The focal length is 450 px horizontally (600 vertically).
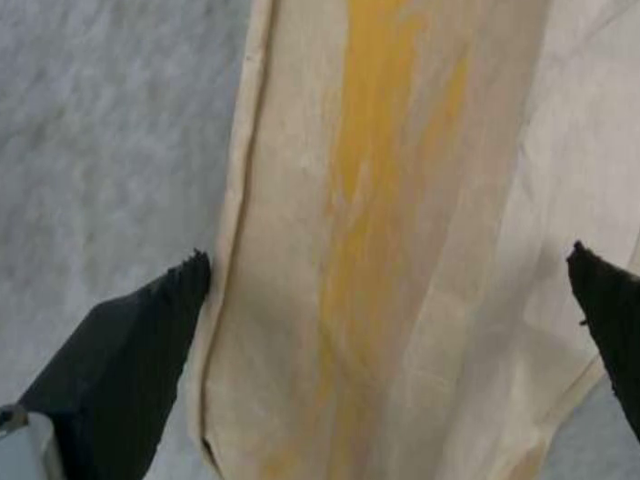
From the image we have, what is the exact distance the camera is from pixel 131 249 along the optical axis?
0.615 ft

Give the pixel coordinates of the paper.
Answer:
(429, 214)

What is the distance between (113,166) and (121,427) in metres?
0.125

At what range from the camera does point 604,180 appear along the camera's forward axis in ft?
0.401

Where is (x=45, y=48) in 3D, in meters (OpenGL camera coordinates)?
(-0.116, 0.061, -0.201)

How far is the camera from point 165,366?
0.105 m

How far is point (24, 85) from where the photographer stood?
0.204m

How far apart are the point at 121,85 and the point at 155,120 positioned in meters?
0.020

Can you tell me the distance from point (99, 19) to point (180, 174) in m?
0.061

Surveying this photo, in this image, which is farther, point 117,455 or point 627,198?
point 627,198

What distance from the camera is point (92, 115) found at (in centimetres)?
19.4

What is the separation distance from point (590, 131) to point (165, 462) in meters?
0.177

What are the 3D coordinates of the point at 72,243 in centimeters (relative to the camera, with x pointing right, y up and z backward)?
(-10.4, -0.1, -19.6)

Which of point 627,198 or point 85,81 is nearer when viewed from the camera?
point 627,198

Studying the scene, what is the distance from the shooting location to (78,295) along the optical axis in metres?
0.195

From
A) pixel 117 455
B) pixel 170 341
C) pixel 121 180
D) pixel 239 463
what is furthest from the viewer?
pixel 121 180

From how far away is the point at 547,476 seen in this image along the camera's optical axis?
0.455 ft

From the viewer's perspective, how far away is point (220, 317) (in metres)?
0.131
